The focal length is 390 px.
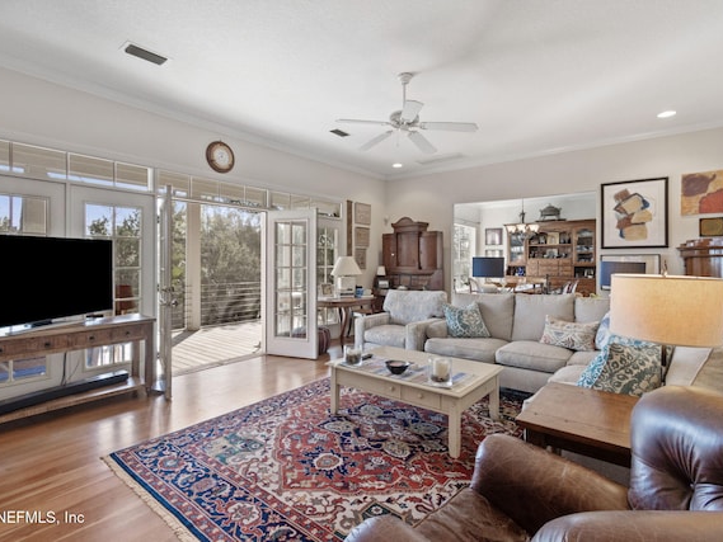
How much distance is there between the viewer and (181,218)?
7349 millimetres

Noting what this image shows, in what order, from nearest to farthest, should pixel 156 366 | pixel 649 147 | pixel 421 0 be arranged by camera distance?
pixel 421 0, pixel 156 366, pixel 649 147

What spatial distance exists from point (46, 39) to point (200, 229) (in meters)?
4.83

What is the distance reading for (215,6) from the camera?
97.4 inches

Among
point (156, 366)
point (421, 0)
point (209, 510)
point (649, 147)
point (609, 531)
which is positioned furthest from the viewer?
point (649, 147)

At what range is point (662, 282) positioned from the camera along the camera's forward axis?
153 centimetres

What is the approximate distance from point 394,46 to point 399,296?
298 centimetres

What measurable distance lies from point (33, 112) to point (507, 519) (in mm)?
4371

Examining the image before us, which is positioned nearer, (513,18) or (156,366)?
(513,18)

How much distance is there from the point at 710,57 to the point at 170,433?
5127 millimetres

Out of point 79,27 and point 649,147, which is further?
point 649,147

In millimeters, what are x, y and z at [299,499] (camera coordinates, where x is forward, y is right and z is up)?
(2102, -340, -1238)

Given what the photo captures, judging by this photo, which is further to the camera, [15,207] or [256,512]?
[15,207]

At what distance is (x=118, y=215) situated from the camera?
3807 millimetres

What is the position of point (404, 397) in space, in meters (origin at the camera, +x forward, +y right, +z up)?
(2.77, 0.30, -0.90)

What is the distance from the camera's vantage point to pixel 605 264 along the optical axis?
4.98 m

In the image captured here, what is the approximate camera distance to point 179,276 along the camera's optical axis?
7401mm

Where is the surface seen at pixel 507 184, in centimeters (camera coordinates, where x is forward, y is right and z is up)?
(610, 225, 133)

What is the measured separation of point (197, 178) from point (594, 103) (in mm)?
4374

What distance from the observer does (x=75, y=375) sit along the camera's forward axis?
3558mm

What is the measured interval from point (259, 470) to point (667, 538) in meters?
2.20

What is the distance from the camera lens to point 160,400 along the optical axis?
354 centimetres

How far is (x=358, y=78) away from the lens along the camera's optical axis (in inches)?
137
